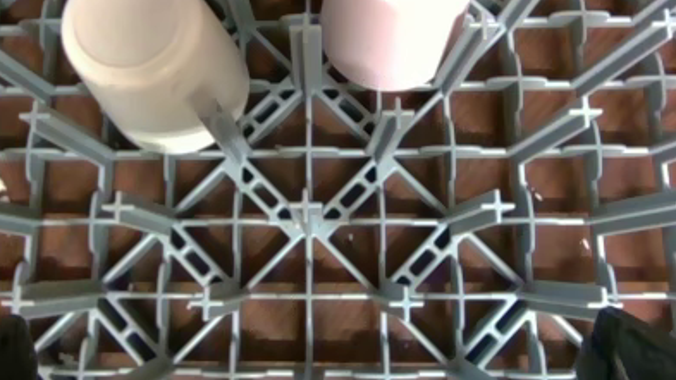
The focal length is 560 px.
**Is the spot at [205, 18] in front of the spot at [657, 16], as seen from the camera? (Y/N)**
Y.

**From where the camera stands, is the spot at [88, 97] or the spot at [398, 124] closer?**
The spot at [398, 124].

**Kindly provide the distance between the spot at [456, 368] and the spot at [181, 159]. I need it in millimeters.**
180 millimeters.

**Distance of the spot at [398, 124] relative to the spot at [88, 97]? I need it in millimeters.**
187 millimeters.

